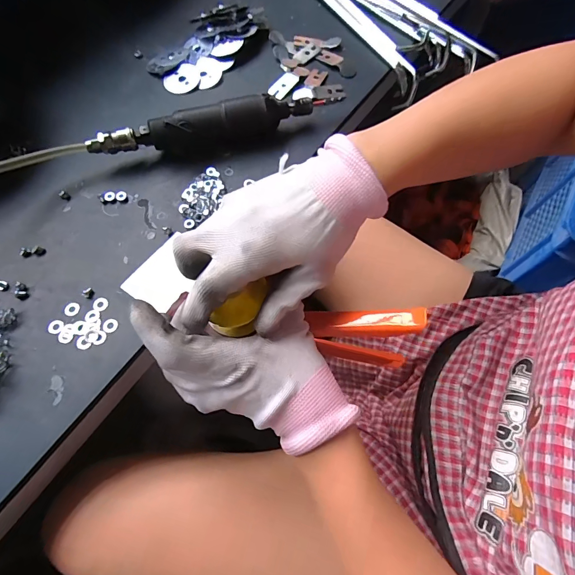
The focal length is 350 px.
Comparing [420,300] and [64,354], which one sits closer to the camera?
[64,354]

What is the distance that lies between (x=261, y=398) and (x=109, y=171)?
30.7cm

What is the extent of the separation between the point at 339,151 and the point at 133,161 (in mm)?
258

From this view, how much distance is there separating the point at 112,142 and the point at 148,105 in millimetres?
112

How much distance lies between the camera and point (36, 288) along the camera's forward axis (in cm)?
31.9

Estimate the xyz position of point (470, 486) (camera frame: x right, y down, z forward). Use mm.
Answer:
(145, 158, 284)

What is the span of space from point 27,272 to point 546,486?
0.42 metres

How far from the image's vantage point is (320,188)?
224 mm

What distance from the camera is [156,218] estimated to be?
356 millimetres

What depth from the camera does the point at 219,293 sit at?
0.21 meters

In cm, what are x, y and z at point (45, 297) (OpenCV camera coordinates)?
(-21.8, 0.9, 31.5)

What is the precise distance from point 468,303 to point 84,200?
1.416ft

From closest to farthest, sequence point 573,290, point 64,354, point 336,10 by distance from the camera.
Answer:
1. point 573,290
2. point 64,354
3. point 336,10

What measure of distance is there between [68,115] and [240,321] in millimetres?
427

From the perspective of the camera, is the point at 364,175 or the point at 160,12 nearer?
the point at 364,175

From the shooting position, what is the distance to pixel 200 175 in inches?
14.66

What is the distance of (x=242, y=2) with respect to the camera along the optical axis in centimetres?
53.2

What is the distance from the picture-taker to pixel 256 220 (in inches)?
8.67

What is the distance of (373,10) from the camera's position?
0.51 metres

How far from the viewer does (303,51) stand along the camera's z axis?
1.533ft

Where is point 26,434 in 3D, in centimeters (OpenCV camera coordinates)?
(-19.9, 11.2, 26.8)

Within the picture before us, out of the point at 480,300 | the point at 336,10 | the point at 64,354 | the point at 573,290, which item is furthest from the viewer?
the point at 336,10
